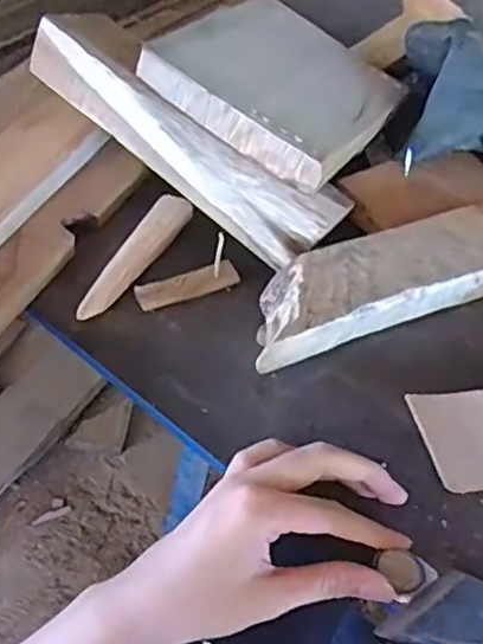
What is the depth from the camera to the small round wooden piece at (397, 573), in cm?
33.0
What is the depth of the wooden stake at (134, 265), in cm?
44.4
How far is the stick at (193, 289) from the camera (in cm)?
44.0
